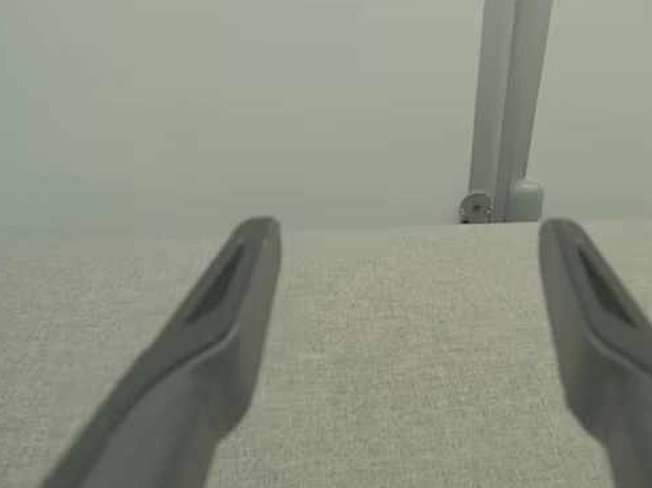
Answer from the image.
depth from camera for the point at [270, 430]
252 mm

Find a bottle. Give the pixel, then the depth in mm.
Not in the image

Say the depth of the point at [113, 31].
603 mm

